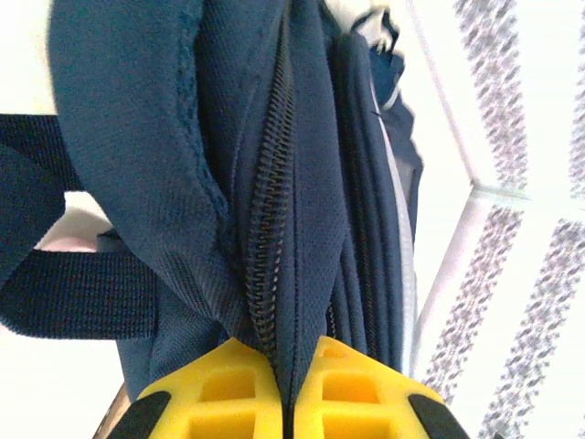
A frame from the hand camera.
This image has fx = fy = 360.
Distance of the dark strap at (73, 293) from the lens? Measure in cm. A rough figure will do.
around 10 cm
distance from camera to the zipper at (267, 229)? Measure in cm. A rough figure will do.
around 7 cm
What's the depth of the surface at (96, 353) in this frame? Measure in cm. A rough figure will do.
around 24 cm
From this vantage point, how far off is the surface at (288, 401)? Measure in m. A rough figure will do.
around 0.06 m
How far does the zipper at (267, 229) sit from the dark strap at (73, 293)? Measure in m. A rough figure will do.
around 0.07 m
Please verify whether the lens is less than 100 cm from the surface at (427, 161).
yep
